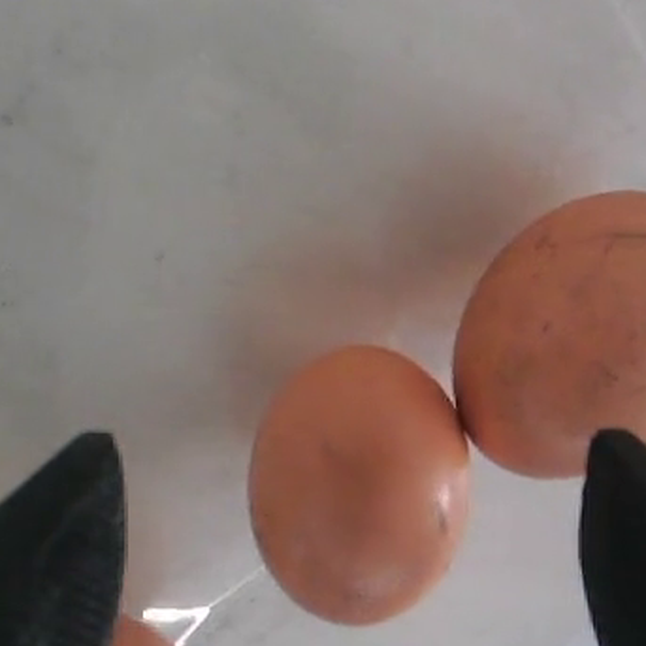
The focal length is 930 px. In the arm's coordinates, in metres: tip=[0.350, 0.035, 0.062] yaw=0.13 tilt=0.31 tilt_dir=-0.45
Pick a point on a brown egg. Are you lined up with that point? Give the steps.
Brown egg: at (592, 321)
Going straight down, the gripper lands at: (270, 247)
Error right in the image: about 0.045 m
Error up in the image: about 0.005 m, after correcting for the viewing angle (in raw pixels, the point is below the landing spot)
Image right, in the arm's axes = (cos(yaw), sin(yaw)) = (cos(0.13), sin(0.13)) = (0.992, 0.130)
Image up, in the arm's axes = (-sin(yaw), cos(yaw)) = (-0.130, 0.992)
Move = error right * image right + error up * image up = 0.045 * (0.992, 0.130) + 0.005 * (-0.130, 0.992) = (0.044, 0.011) m
Target = tip + move = (0.350, 0.035) + (0.044, 0.011) = (0.394, 0.046) m
Length of the move = sqrt(0.044^2 + 0.011^2) = 0.045 m
Lined up (within 0.02 m)? 0.045 >= 0.02, so no
